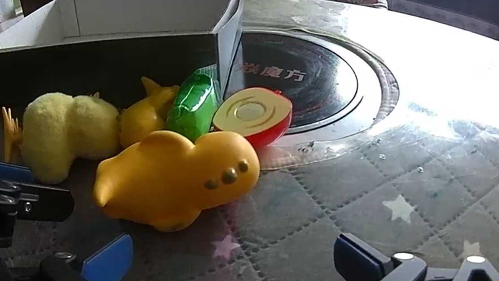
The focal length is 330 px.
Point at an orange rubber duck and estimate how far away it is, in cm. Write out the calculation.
Position in the image: (179, 183)
Edges: (105, 214), (244, 138)
Size in pixels = √((244 − 105)² + (214 − 138)²) = 158 px
True size ≈ 8.7 cm
Depth = focal length × true size / size in pixels = 330 × 8.7 / 158 = 18.2 cm
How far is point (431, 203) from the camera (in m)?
0.197
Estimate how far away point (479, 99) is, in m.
0.303
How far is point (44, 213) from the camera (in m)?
0.150
